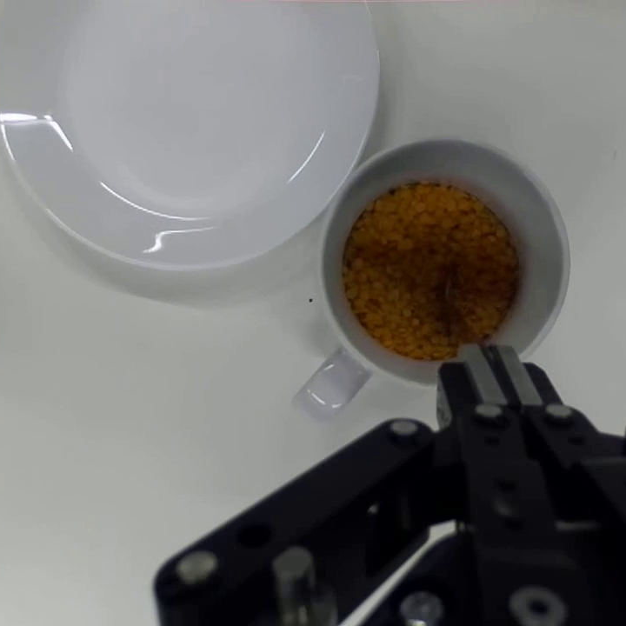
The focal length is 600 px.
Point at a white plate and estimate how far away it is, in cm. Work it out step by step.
Pixel: (184, 105)
Endpoints: (3, 134), (367, 134)
Size in the image = 367 - 3 = 364 px
Actual size ~ 18.0 cm
Depth = focal length * actual size / size in the image = 600 * 18.0 / 364 = 29.7 cm
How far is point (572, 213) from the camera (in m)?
0.302
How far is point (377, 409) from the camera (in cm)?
30.4
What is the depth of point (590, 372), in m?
0.303
